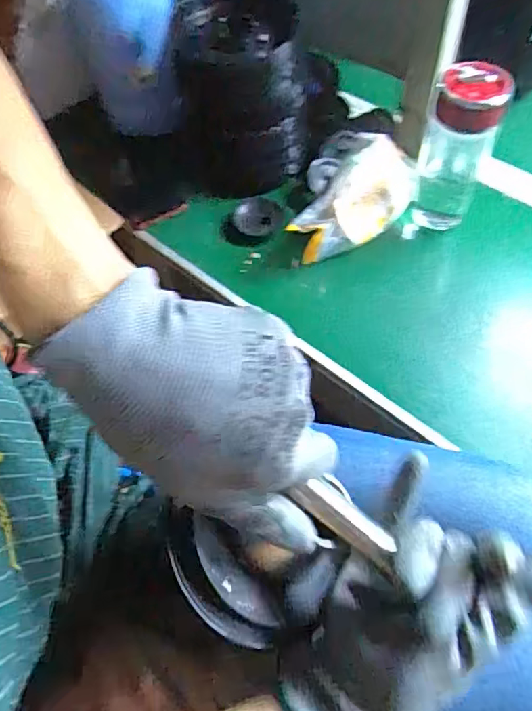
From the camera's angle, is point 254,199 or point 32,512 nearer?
point 32,512

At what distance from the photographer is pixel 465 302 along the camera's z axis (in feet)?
2.007

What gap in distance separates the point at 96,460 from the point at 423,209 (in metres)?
0.491

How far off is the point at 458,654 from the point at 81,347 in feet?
0.759

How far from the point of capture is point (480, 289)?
2.017 ft

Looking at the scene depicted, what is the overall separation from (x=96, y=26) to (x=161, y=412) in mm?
678

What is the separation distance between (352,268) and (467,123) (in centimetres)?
19.4

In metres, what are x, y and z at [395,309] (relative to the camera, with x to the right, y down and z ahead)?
(0.150, -0.053, 0.626)

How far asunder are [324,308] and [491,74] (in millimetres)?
291

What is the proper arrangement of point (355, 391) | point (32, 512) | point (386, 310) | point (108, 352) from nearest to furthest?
point (108, 352), point (32, 512), point (355, 391), point (386, 310)

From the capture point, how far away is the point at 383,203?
2.101 ft

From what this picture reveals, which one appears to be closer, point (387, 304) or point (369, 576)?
point (369, 576)

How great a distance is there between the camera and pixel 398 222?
0.655 metres

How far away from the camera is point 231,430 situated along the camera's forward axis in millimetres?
219

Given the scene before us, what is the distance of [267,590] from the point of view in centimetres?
31.3

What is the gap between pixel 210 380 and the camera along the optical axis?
8.60 inches

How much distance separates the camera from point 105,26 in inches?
27.24

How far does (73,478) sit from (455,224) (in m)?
0.512

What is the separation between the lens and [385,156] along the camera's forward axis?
0.666 meters

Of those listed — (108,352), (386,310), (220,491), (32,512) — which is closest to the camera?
(108,352)

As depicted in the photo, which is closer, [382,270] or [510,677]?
[510,677]

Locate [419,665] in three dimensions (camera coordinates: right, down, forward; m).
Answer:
(0.075, 0.151, 0.263)

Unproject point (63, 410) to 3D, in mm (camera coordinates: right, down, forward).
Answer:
(-153, 42, 409)
